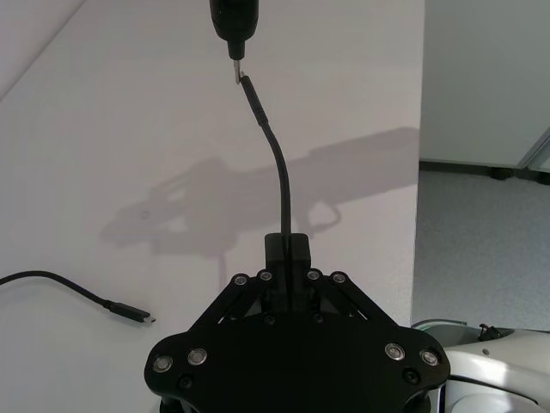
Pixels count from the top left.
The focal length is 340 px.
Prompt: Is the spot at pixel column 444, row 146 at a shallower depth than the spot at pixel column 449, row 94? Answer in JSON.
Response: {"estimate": false}

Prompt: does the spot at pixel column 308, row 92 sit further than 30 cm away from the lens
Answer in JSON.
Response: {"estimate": true}

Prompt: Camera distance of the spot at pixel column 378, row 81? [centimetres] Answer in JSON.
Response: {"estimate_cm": 38.8}

